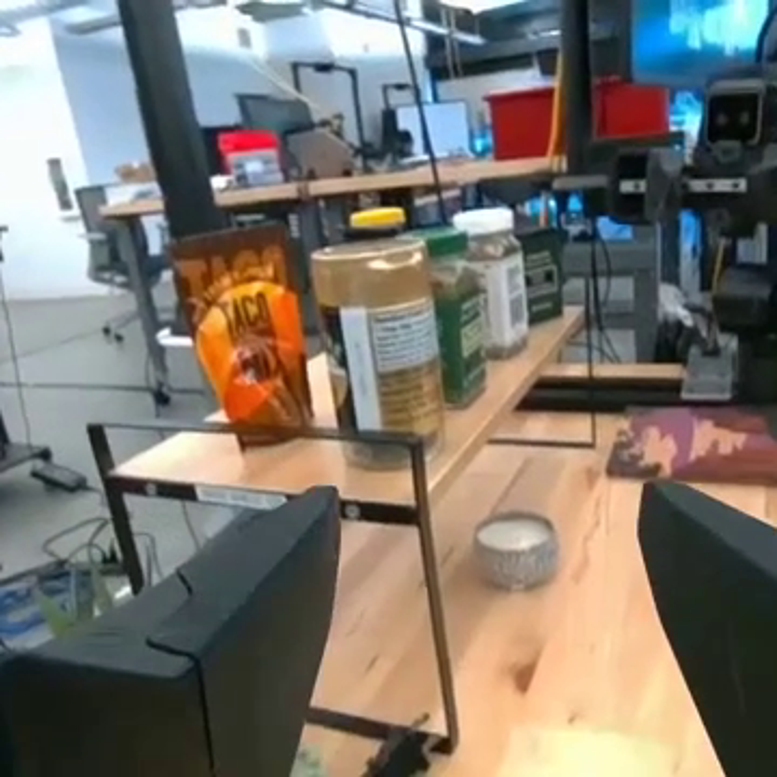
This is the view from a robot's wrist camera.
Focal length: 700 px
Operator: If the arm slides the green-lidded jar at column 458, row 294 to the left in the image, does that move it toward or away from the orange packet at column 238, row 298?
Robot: Toward
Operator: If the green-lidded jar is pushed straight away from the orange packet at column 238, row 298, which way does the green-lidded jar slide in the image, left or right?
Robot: Right
